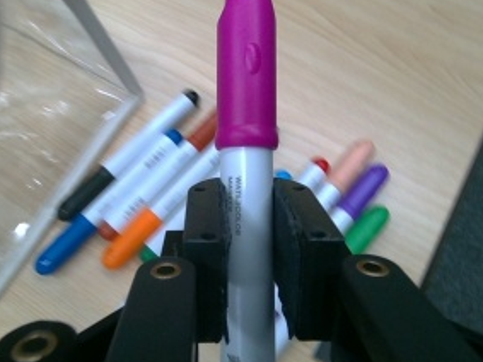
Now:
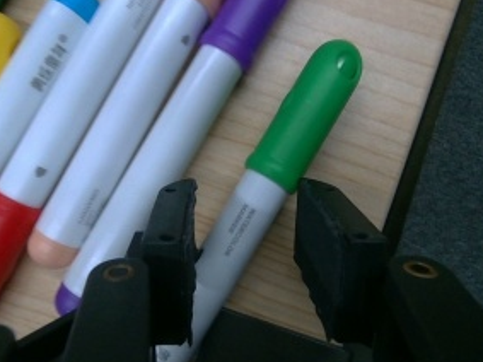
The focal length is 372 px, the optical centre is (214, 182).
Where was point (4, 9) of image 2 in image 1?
hidden
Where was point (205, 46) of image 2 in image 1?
[339, 209]
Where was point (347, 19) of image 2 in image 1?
[400, 206]
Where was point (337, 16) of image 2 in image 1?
[395, 204]
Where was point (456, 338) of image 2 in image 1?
on the gripper
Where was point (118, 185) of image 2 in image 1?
hidden
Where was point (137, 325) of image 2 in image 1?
on the gripper
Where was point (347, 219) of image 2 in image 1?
on the gripper
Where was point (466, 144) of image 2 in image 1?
[476, 289]
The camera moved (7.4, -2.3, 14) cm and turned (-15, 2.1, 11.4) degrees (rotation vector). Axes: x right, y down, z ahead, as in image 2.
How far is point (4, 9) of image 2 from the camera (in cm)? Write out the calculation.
Match in image 1: hidden, so can't triangulate
Depth by eye ≈ 12.4 cm
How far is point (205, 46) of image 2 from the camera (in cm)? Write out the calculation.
Match in image 1: (339, 209)
Lens distortion: small
With the camera's turn undone = (339, 209) rotated by (15, -2.1, -11.4) degrees = (320, 87)
Disparity in x = 320 − 205 = 115 px
Pixels from centre = 320 − 214 = 106 px
Depth = (focal length × move right − pixels from centre × move ahead) / disparity = (372 × 7.4 − 106 × 14) / 115 = (2752.8 − 1484) / 115 = 1268.8 / 115 = 11.0 cm
